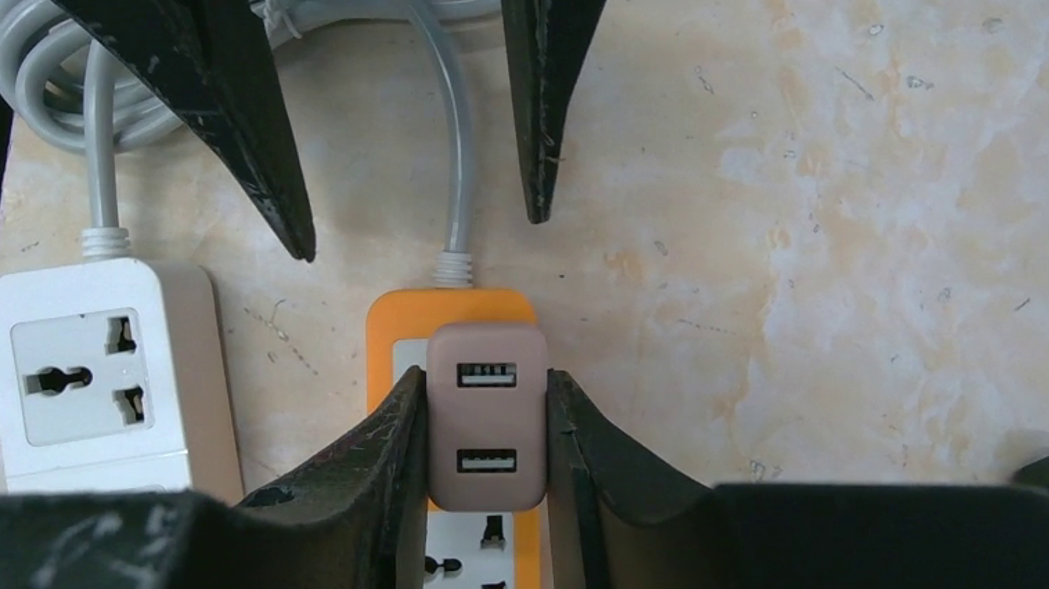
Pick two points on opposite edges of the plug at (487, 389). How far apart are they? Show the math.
Actual size ≈ 3.9 cm
Edges: (487, 322), (487, 510)
Size in the image = 510 - 322 = 188 px
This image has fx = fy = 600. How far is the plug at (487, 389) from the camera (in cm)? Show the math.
Distance from the camera = focal length · actual size / size in the image = 600 · 3.9 / 188 = 12.4 cm
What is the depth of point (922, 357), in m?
0.216
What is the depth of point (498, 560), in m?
0.171
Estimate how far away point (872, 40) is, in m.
0.218
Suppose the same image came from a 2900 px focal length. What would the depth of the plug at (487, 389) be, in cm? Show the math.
Distance from the camera = focal length · actual size / size in the image = 2900 · 3.9 / 188 = 60.2 cm
